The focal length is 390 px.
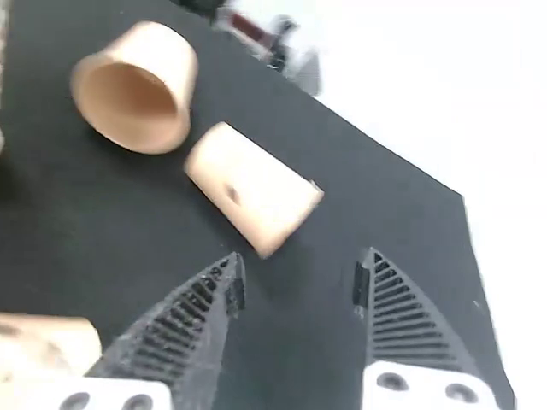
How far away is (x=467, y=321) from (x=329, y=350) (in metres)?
0.274

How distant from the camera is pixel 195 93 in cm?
38.7

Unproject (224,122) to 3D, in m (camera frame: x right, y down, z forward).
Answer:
(-0.045, -0.079, 0.393)

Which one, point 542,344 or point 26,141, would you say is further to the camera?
point 542,344

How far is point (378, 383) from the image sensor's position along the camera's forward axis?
0.252 feet

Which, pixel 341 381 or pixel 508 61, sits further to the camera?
pixel 508 61

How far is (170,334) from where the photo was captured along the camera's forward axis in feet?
0.304

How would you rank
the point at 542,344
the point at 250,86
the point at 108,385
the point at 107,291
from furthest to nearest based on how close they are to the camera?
the point at 542,344 > the point at 250,86 > the point at 107,291 > the point at 108,385

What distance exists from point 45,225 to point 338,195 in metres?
0.304

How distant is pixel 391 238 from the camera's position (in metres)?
0.483

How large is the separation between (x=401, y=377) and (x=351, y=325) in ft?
1.006

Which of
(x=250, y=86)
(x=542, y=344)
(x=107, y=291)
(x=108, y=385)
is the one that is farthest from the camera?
(x=542, y=344)

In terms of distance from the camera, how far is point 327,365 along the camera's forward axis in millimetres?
330

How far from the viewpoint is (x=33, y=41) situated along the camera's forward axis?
30.1 centimetres

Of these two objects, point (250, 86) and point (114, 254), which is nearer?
point (114, 254)

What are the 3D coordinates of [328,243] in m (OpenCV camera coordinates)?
(0.062, 0.045, 0.402)

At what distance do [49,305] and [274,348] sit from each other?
6.47 inches

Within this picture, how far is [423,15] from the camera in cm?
83.0

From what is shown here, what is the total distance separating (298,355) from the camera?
31.7 cm

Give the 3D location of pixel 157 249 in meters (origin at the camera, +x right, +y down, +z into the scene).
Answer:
(-0.082, 0.036, 0.286)

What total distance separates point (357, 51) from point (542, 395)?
2.705ft

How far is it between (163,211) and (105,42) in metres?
0.165

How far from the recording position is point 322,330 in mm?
343
